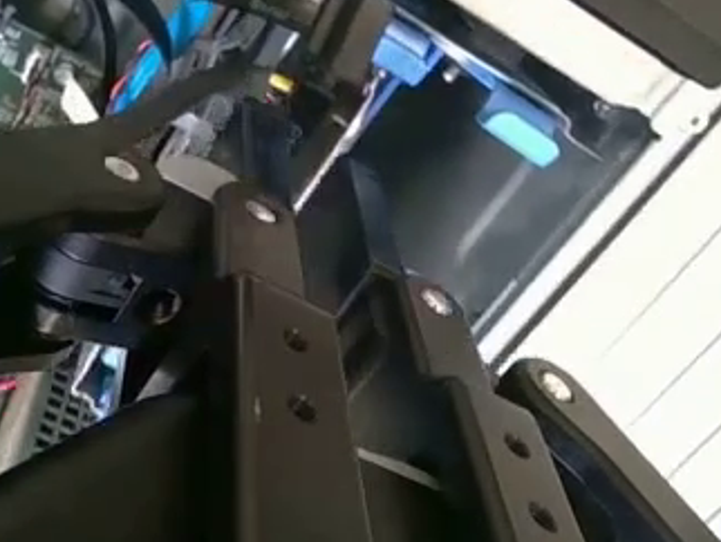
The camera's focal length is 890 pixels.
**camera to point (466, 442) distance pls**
9.6 centimeters.

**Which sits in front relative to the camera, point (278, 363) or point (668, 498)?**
Point (278, 363).

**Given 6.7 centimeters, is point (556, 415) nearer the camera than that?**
No.

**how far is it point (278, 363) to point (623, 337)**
34.4 centimeters.

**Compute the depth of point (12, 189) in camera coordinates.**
9.3 centimeters.

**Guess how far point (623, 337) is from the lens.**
40.9 centimeters.

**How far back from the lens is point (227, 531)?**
7.0 centimeters.

